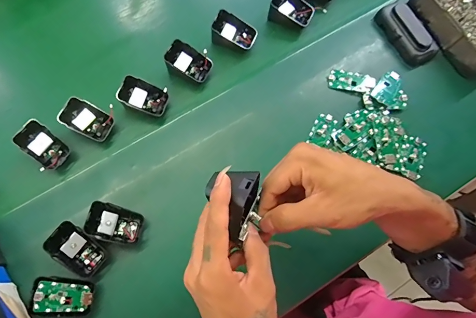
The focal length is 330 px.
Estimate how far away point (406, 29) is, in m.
0.49
